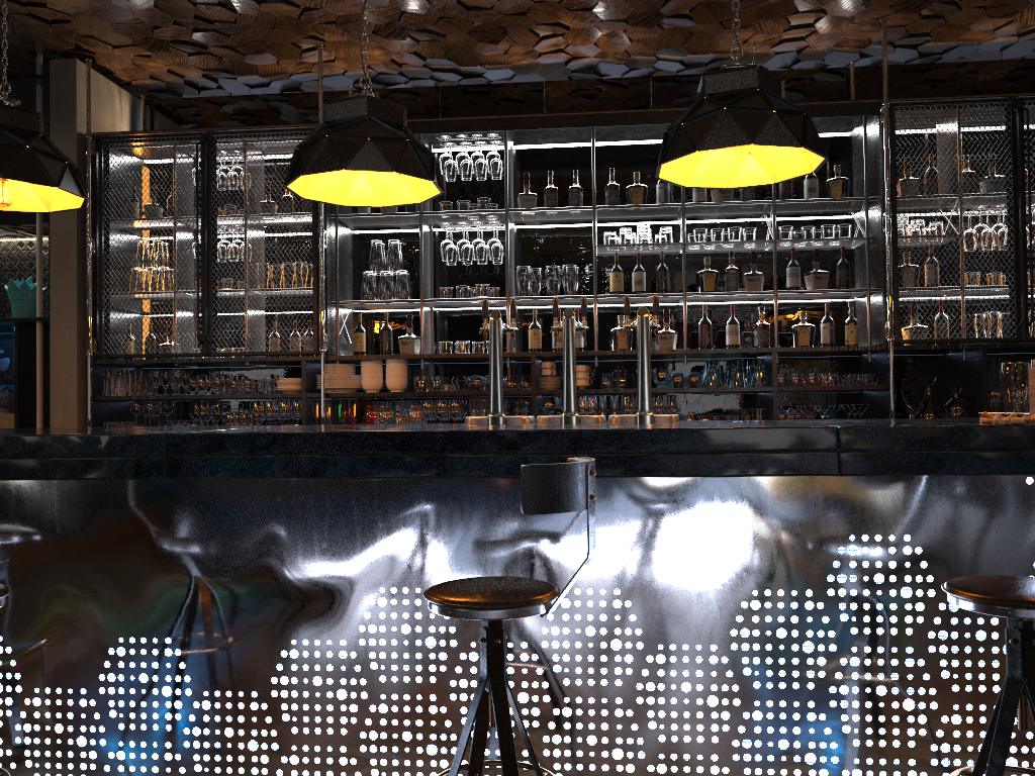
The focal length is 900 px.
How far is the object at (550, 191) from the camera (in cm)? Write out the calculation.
Edges: (551, 170), (551, 208)
Actual span ~ 24.9 cm
Apparent span = 208 - 170 = 38 px
Distance = focal length * actual span / apparent span = 900 * 24.9 / 38 = 589.7 cm
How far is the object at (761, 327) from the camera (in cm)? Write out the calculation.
Edges: (762, 307), (761, 347)
Actual span ~ 26.0 cm
Apparent span = sqrt((762 - 761)**2 + (347 - 307)**2) = 40 px
Distance = focal length * actual span / apparent span = 900 * 26.0 / 40 = 585.0 cm
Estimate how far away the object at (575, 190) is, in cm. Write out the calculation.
Edges: (576, 169), (576, 207)
Actual span ~ 25.1 cm
Apparent span = 207 - 169 = 38 px
Distance = focal length * actual span / apparent span = 900 * 25.1 / 38 = 594.5 cm
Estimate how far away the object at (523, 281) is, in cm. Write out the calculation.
Edges: (524, 265), (524, 296)
Actual span ~ 20.4 cm
Apparent span = 296 - 265 = 31 px
Distance = focal length * actual span / apparent span = 900 * 20.4 / 31 = 592.3 cm
